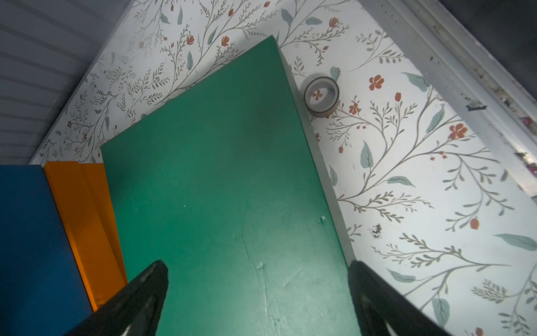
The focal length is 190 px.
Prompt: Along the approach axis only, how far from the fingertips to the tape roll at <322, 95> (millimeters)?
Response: 206 mm

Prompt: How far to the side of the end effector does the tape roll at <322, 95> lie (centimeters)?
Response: Right 8 cm

